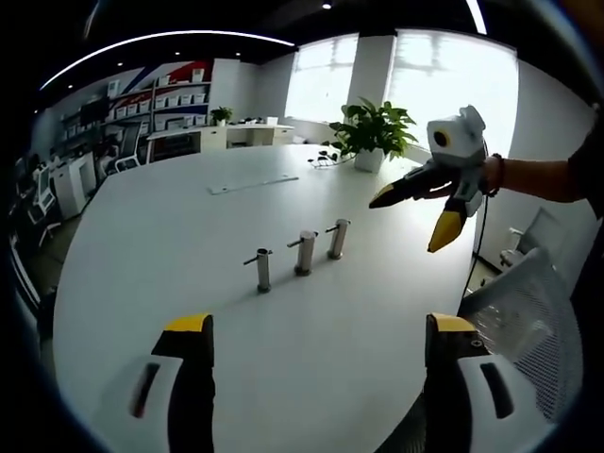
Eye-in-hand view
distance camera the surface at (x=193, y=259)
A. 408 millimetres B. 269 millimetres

B. 269 millimetres

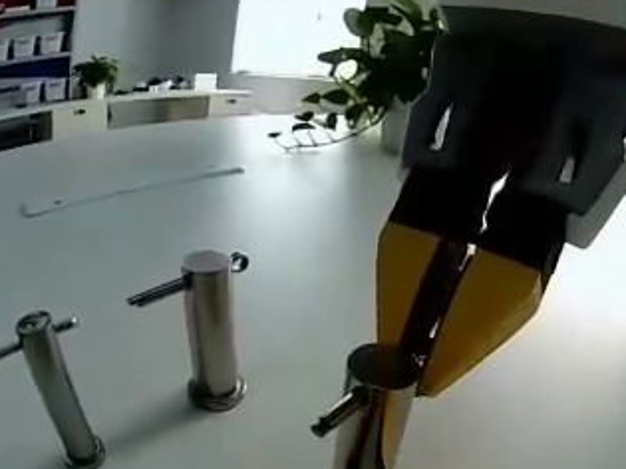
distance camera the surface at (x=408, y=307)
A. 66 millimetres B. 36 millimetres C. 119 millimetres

C. 119 millimetres

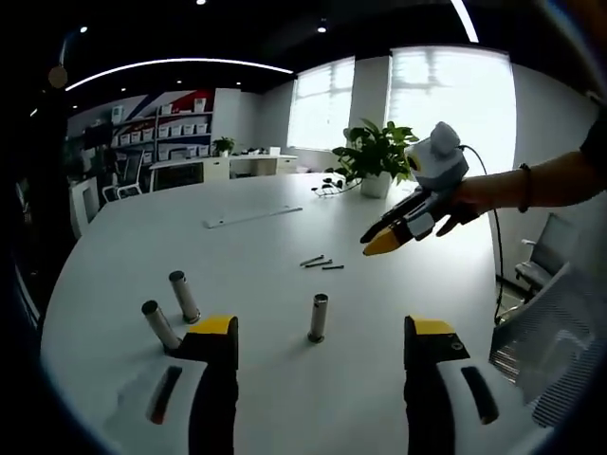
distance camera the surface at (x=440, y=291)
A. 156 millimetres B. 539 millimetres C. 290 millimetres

C. 290 millimetres

